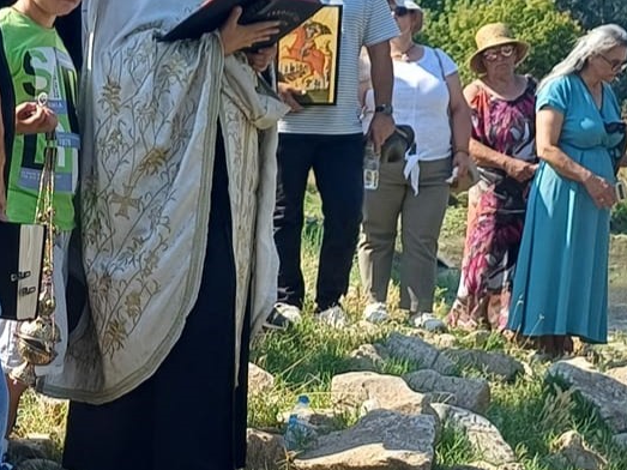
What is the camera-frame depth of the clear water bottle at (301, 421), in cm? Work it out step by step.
Opposite edges: (298, 396), (308, 445)
Physical size across the view ≈ 16.6 cm
Apparent size = √((308 − 298)² + (445 − 396)²) = 50 px
Focal length ≈ 1560 px
Depth = focal length × physical size / apparent size = 1560 × 16.6 / 50 = 517.9 cm
